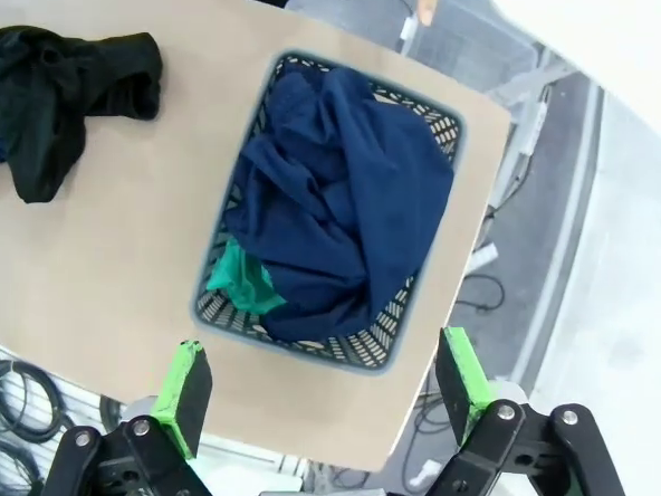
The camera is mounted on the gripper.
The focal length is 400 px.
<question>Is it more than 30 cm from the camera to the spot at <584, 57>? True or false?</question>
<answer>True.</answer>
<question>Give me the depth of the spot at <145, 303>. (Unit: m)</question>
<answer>0.499 m.</answer>
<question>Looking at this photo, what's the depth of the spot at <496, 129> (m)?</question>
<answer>It's about 0.561 m away.</answer>
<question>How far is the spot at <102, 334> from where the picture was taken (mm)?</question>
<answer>About 490 mm from the camera.</answer>
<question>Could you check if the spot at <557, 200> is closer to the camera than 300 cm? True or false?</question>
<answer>True.</answer>
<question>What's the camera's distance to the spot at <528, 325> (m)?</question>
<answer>I'd estimate 1.594 m.</answer>
